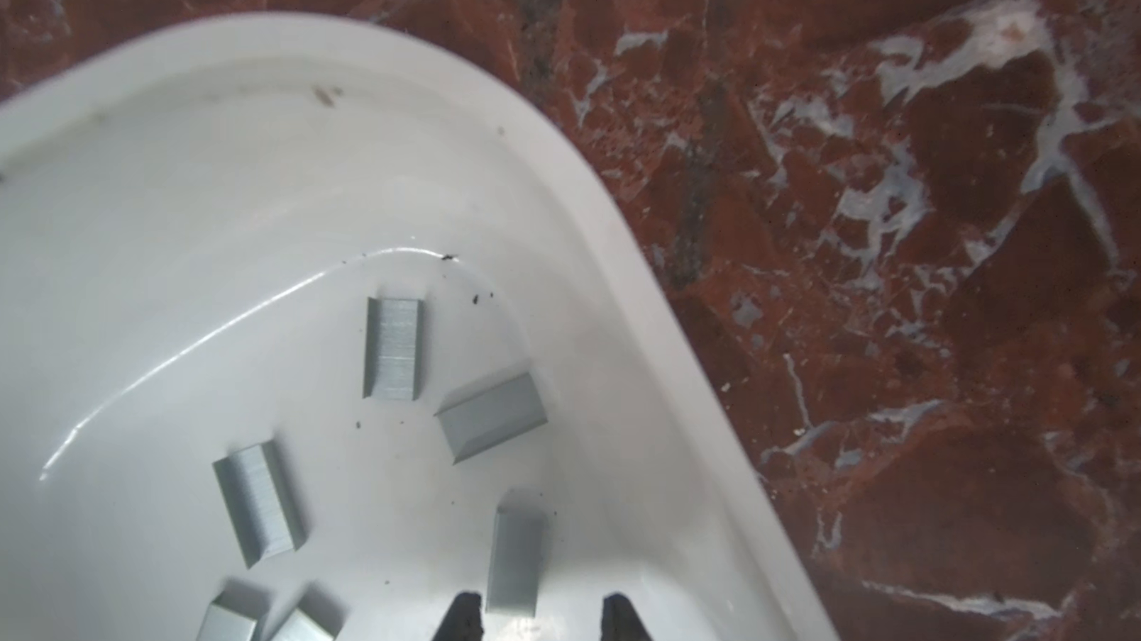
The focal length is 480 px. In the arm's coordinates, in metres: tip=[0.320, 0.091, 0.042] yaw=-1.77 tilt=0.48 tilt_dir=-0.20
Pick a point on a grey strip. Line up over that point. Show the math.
Grey strip: pixel (503, 411)
Where the gripper would land: (529, 552)
Error right in the image ≈ -0.007 m
Error up in the image ≈ 0.034 m
Image right, in the arm's axes = (cos(yaw), sin(yaw)) = (cos(-1.77), sin(-1.77)) = (-0.198, -0.980)
Image up, in the arm's axes = (-sin(yaw), cos(yaw)) = (0.980, -0.198)
Move = error right × image right + error up × image up = -0.007 × (-0.198, -0.980) + 0.034 × (0.980, -0.198) = (0.035, 0.000) m
Target = tip + move = (0.320, 0.091) + (0.035, 0.000) = (0.355, 0.091) m
Distance to move = √(0.035² + 0.000²) = 0.035 m
Lined up before the move (within 0.02 m)? 0.035 ≥ 0.02, so no
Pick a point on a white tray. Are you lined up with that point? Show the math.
White tray: pixel (134, 248)
Where the gripper would land: (529, 552)
Error right in the image ≈ -0.069 m
Error up in the image ≈ 0.066 m
Image right, in the arm's axes = (cos(yaw), sin(yaw)) = (cos(-1.77), sin(-1.77)) = (-0.198, -0.980)
Image up, in the arm's axes = (-sin(yaw), cos(yaw)) = (0.980, -0.198)
Move = error right × image right + error up × image up = -0.069 × (-0.198, -0.980) + 0.066 × (0.980, -0.198) = (0.078, 0.055) m
Target = tip + move = (0.320, 0.091) + (0.078, 0.055) = (0.398, 0.146) m
Distance to move = √(0.078² + 0.055²) = 0.095 m
Lined up (within 0.02 m)? 0.095 ≥ 0.02, so no
